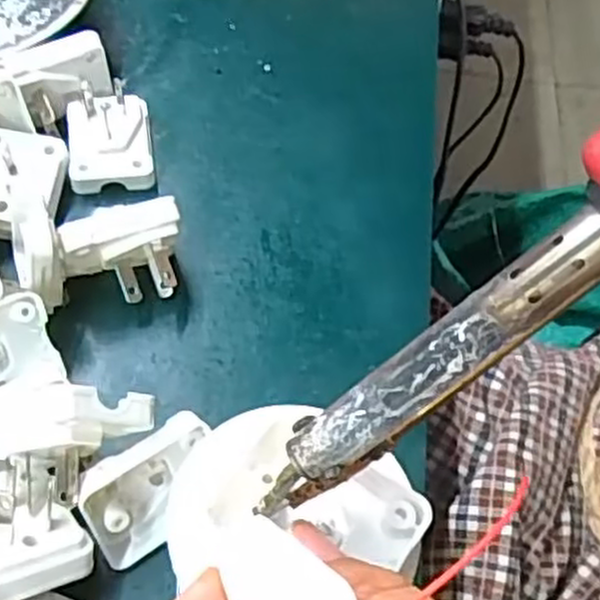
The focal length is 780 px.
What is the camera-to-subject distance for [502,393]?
35.8 centimetres

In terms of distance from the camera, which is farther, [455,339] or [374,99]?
[374,99]

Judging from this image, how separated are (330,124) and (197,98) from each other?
67mm

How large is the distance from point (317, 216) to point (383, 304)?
0.053m

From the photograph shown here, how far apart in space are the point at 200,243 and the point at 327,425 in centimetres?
17.7

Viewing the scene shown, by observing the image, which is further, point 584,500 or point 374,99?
point 374,99

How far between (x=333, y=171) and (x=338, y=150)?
0.047ft

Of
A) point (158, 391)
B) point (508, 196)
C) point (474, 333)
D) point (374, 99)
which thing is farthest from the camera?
point (508, 196)

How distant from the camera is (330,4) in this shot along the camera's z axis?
43.3cm

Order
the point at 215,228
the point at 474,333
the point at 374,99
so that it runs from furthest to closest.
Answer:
1. the point at 374,99
2. the point at 215,228
3. the point at 474,333

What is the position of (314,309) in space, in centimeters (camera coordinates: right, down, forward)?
(0.6, 0.4, 32.2)

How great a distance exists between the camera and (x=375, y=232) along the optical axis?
0.346 m

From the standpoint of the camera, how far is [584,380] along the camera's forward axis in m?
0.378

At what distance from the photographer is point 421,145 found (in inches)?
14.79

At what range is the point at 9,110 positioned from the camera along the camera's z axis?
0.332 metres

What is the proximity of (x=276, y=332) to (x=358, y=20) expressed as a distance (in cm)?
20.4

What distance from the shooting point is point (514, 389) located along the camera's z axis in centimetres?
36.0

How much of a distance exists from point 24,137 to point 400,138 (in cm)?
17.4

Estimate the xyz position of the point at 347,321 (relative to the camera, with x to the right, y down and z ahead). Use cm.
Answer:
(1.9, 0.9, 32.0)

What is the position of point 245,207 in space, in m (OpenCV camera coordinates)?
(-0.025, -0.041, 0.349)

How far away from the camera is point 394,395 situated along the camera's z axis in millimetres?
170

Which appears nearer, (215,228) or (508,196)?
(215,228)

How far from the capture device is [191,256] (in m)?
0.333
